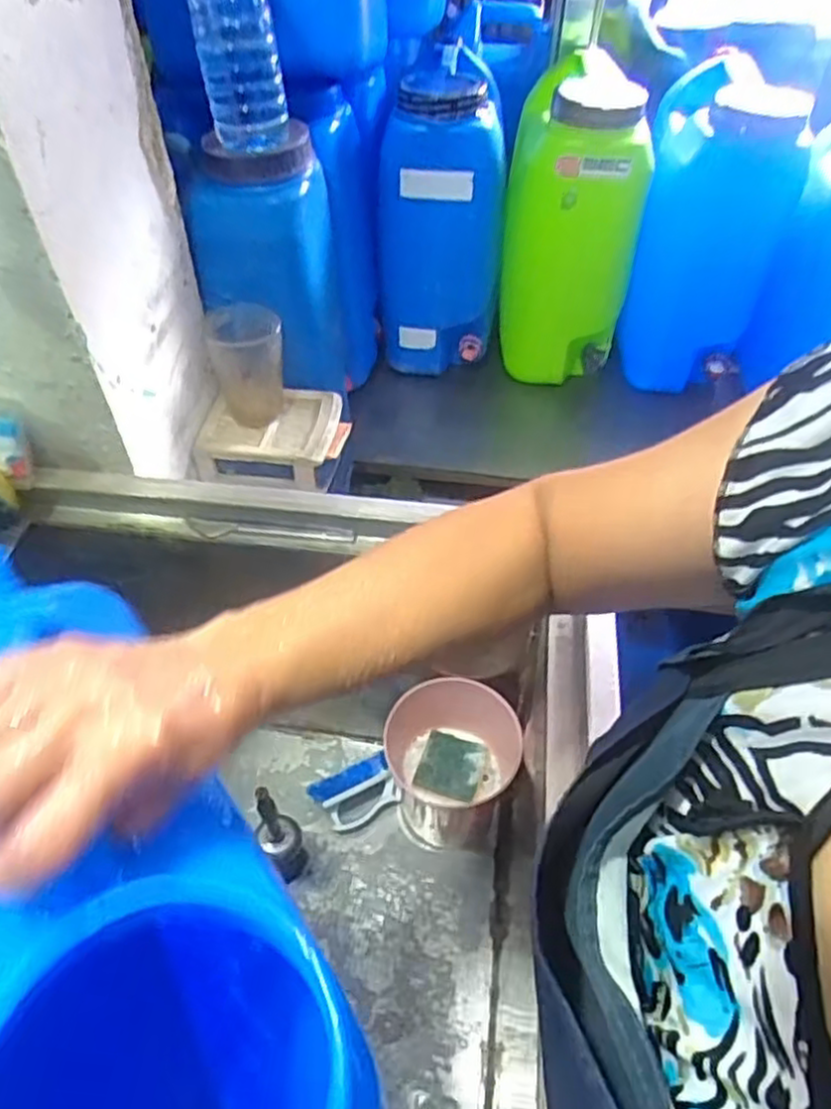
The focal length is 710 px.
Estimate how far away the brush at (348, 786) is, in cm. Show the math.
Edges: (309, 798), (387, 761)
Real size across the view ≈ 10.7 cm
Apparent size = √((387 - 309)² + (798 - 761)²) = 86 px
Distance from the camera = focal length · real size / apparent size = 710 · 10.7 / 86 = 88.3 cm
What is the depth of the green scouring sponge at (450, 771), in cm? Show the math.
Edges: (419, 755), (485, 777)
Real size across the view ≈ 8.2 cm
Apparent size = √((485 - 419)² + (777 - 755)²) = 70 px
Distance from the camera = focal length · real size / apparent size = 710 · 8.2 / 70 = 83.2 cm
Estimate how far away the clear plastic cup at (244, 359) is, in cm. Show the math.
Edges: (244, 303), (246, 428)
Real size across the view ≈ 15.3 cm
Apparent size = √((246 - 244)² + (428 - 303)²) = 125 px
Distance from the camera = focal length · real size / apparent size = 710 · 15.3 / 125 = 86.9 cm
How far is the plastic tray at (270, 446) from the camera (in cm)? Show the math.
Edges: (194, 443), (336, 443)
Real size across the view ≈ 18.6 cm
Apparent size = 336 - 194 = 142 px
Distance from the camera = focal length · real size / apparent size = 710 · 18.6 / 142 = 93.0 cm
